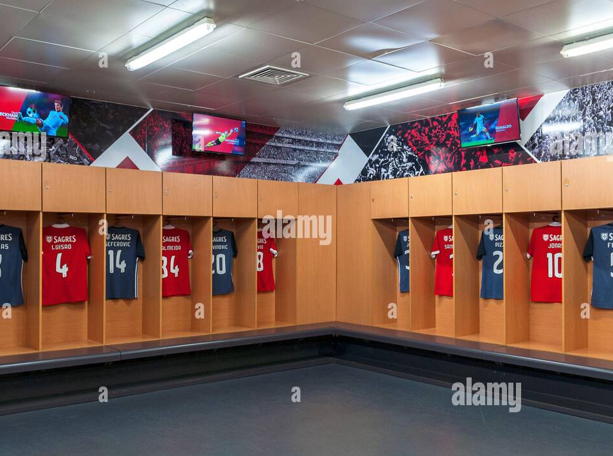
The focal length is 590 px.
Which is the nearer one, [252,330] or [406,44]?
[406,44]

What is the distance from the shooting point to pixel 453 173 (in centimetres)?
672

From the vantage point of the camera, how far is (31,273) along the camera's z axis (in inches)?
228

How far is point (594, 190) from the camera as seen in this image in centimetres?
553

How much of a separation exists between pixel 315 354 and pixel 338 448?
316 cm

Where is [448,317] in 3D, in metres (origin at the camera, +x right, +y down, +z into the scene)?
(1.71, 1.08, 7.14)

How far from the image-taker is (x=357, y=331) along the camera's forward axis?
687 cm

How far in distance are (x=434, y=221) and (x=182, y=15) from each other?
162 inches

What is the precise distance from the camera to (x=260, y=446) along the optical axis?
3.98 meters

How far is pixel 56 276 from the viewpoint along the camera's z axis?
600 cm

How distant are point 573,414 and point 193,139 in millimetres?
4985

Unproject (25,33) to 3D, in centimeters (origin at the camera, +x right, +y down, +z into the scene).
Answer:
(-214, -148, 458)

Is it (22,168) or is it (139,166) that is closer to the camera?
(22,168)

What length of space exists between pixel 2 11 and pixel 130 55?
1.18 meters

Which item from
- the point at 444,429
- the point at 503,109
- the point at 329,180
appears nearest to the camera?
the point at 444,429

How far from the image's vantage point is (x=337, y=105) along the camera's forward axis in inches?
277

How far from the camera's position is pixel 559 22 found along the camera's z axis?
4.54 m

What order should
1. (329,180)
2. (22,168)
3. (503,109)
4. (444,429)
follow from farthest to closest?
(329,180)
(503,109)
(22,168)
(444,429)

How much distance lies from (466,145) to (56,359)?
198 inches

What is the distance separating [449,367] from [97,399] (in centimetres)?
343

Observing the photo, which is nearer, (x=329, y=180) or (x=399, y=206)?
(x=399, y=206)

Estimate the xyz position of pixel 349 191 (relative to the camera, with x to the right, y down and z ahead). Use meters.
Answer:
(0.57, -0.48, 7.99)

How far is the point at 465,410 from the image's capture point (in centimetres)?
504
